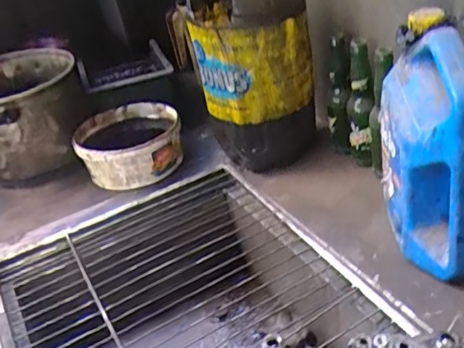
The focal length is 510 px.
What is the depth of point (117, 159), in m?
0.89
